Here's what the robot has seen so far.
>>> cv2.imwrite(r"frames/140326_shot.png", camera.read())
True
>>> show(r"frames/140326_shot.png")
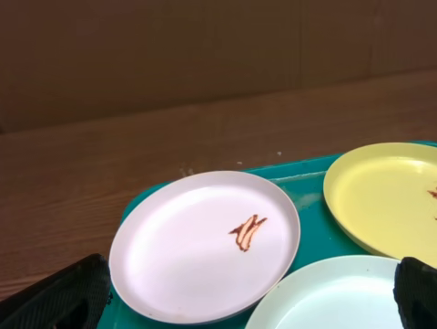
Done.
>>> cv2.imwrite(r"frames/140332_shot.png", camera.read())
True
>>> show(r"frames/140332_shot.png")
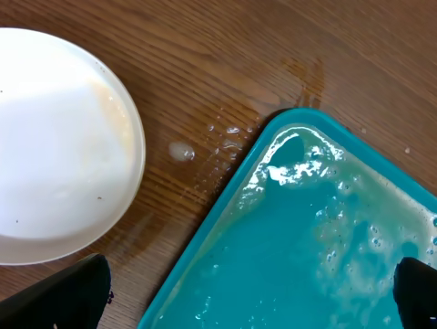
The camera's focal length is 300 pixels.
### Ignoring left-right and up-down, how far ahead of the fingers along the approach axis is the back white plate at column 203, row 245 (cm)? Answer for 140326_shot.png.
around 16.4 cm

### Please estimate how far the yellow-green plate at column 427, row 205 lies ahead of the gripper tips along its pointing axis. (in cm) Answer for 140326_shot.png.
around 19.4 cm

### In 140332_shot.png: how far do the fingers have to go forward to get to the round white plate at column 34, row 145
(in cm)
around 16.6 cm

